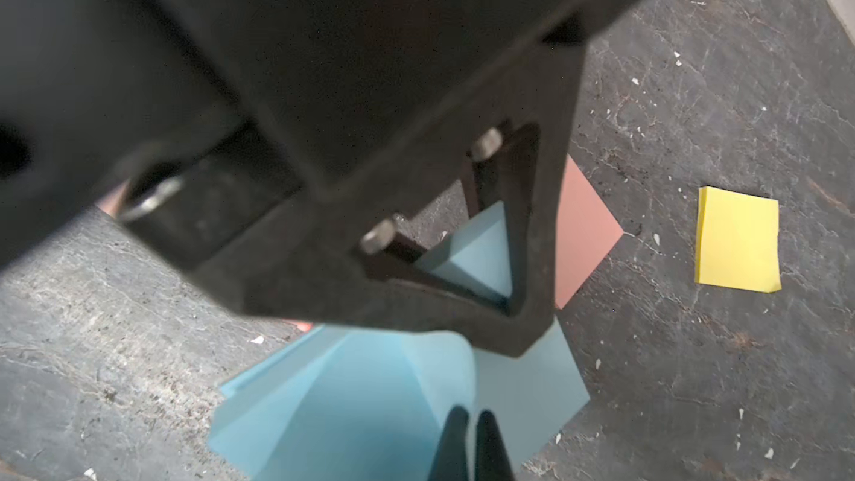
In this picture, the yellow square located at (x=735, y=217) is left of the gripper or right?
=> right
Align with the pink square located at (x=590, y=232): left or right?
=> right
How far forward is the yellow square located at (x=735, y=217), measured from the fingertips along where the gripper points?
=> about 24.7 cm
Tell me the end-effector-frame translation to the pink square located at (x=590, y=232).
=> right: 8.0 cm, down: 6.7 cm, forward: 19.4 cm
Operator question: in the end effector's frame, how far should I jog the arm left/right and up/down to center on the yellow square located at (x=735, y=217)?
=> right: 22.1 cm, down: 8.4 cm
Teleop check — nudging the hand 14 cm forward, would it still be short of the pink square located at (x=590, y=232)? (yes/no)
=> yes
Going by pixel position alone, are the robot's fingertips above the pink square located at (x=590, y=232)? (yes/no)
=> no
